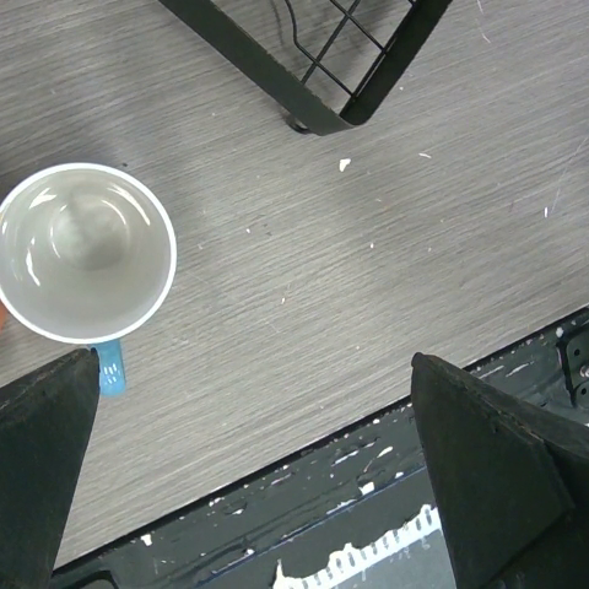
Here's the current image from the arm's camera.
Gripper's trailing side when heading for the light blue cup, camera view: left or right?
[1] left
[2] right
2
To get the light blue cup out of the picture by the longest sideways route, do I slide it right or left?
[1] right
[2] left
1
